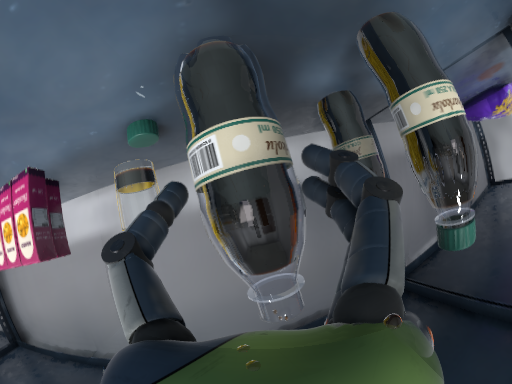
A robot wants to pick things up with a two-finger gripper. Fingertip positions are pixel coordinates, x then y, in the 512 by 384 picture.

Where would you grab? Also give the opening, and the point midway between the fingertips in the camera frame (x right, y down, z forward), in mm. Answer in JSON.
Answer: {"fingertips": [[126, 116], [161, 138]], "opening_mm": 64, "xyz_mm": [-102, -59, 160]}

